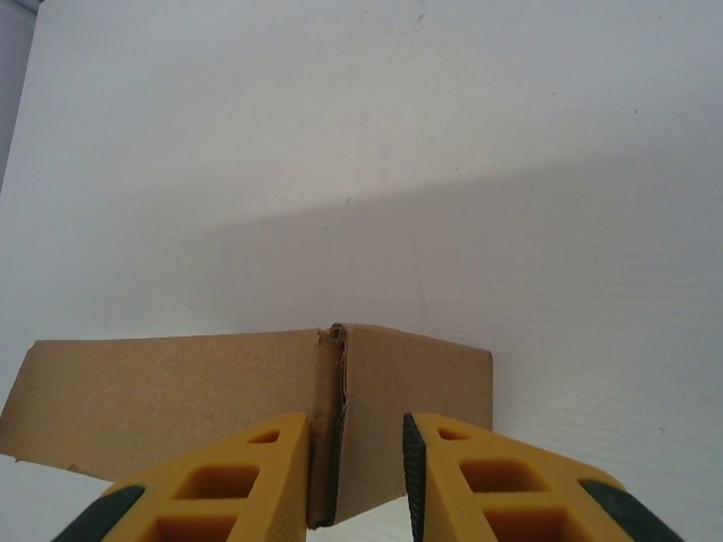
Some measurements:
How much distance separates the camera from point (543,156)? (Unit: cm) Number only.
17.2
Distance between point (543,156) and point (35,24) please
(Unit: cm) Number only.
69.5
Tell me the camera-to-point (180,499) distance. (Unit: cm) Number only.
6.2
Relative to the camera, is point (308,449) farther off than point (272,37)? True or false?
False.
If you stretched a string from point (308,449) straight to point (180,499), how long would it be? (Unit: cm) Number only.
3.1
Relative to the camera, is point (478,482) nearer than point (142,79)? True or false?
True.
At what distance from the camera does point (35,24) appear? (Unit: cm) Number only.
57.0
